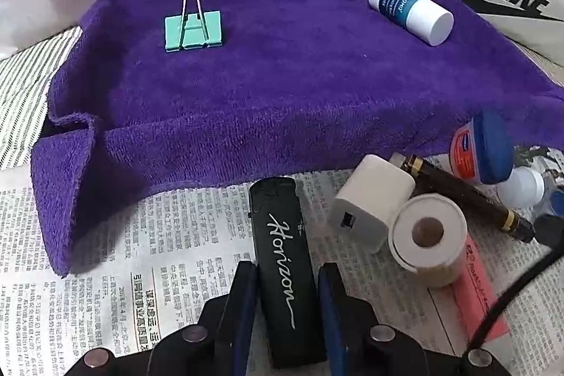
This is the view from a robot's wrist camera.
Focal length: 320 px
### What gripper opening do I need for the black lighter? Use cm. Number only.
2.0

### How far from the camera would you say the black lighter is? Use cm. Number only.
11.4

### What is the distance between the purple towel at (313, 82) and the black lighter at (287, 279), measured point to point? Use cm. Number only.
12.9

